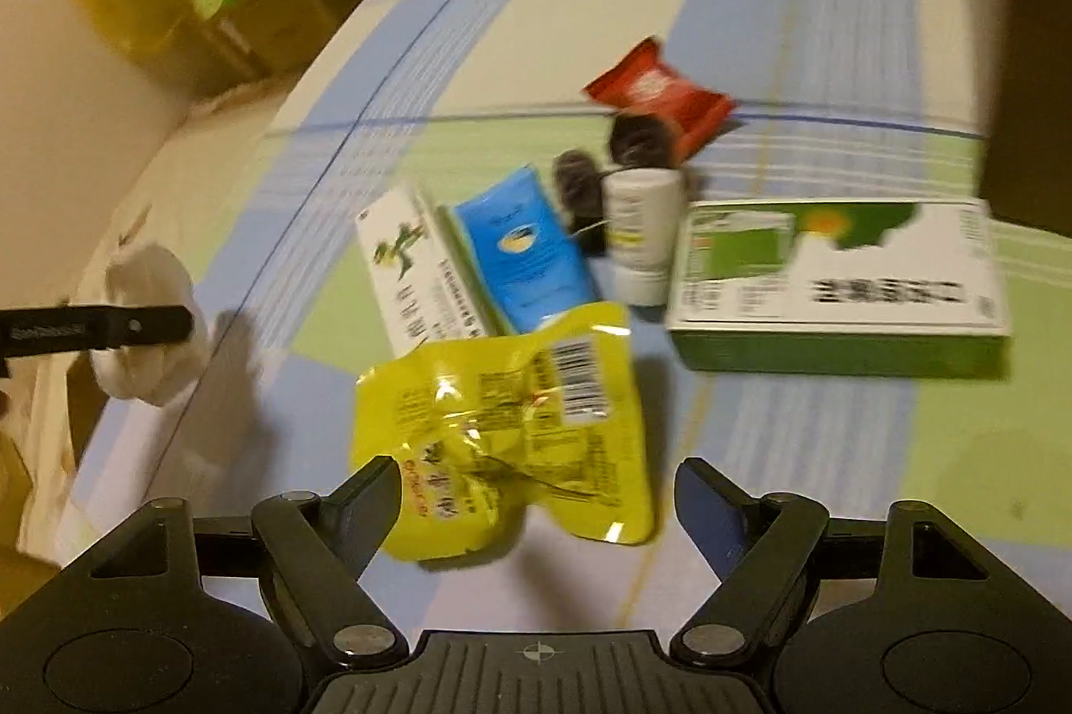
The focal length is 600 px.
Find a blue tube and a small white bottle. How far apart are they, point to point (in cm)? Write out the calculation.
Blue tube: at (532, 268), depth ≈ 25.1 cm
Small white bottle: at (643, 200), depth ≈ 20.1 cm
Gap across the image ≈ 4.3 cm
Depth gap = 25.1 - 20.1 = 5.0 cm
Straight-line distance = sqrt(gap across the image^2 + depth gap^2) = sqrt(4.3^2 + 5.0^2) = 6.6 cm
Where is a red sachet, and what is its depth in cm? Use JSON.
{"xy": [643, 85], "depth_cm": 26.8}
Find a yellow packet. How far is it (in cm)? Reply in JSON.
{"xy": [488, 427], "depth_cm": 19.9}
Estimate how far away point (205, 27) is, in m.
1.118
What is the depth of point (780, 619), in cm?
6.3
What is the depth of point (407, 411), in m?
0.213
